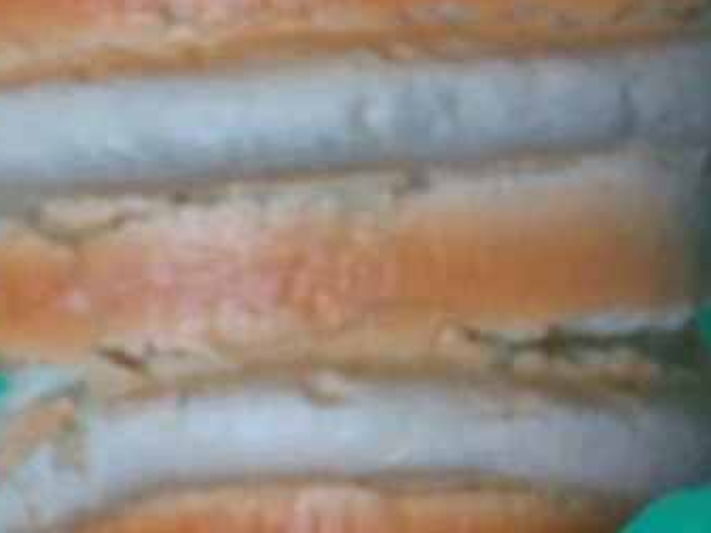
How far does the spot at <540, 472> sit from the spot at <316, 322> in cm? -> 1.6
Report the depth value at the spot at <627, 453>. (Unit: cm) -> 8.0
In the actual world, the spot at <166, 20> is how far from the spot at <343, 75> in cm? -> 1.2
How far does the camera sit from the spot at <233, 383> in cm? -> 7.6
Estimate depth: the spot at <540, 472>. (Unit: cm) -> 7.8
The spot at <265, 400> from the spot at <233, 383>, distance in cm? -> 0.2
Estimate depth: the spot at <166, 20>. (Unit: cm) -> 7.6
